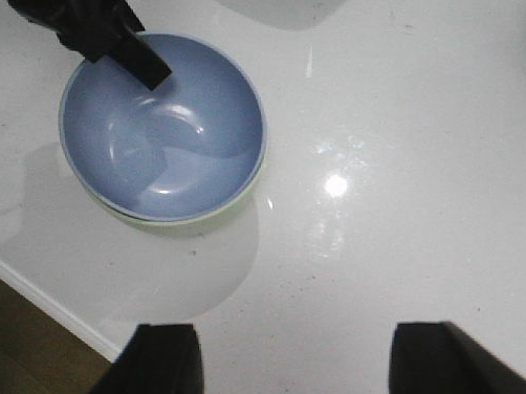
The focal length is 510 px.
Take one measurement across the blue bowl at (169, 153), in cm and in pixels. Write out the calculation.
Actual span ≈ 13.3 cm
Edge pixels: (75, 170), (252, 91)
Span in pixels = √((252 − 75)² + (170 − 91)²) = 194 px
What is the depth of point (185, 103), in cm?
40.3
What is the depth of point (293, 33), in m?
0.500
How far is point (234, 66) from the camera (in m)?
0.367
